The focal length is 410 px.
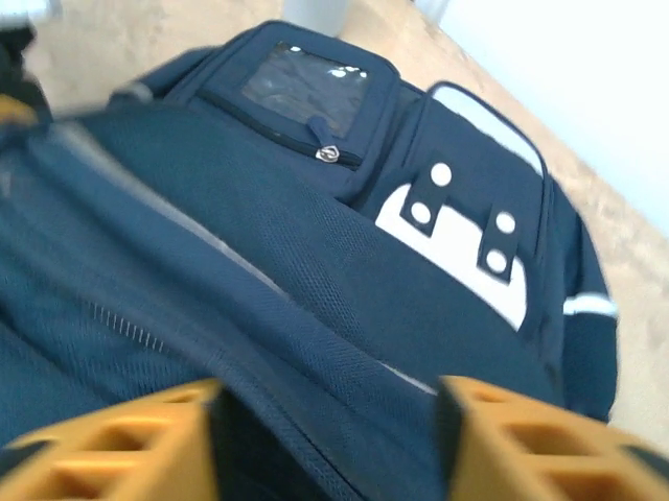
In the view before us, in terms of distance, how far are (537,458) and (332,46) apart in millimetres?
333

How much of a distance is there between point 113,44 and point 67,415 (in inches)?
15.59

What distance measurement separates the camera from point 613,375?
262mm

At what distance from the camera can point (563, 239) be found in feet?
1.014

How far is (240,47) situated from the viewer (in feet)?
0.970

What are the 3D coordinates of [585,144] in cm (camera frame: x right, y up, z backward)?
(32.7, 13.3, -52.6)

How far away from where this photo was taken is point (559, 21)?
49.9cm

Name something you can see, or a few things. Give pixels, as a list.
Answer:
- clear-window pocket (304, 85)

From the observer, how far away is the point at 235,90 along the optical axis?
0.884ft

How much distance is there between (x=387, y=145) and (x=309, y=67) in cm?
8.7

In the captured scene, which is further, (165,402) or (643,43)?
(643,43)

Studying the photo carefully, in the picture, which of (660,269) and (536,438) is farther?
(660,269)

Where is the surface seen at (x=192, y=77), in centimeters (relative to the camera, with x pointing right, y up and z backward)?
(-9.1, 11.1, -26.7)

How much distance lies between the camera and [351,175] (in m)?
0.256

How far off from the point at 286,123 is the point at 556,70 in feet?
1.418

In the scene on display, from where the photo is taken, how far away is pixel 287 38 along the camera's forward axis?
0.322 meters

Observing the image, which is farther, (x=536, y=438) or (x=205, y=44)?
(x=205, y=44)

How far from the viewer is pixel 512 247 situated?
0.267 metres
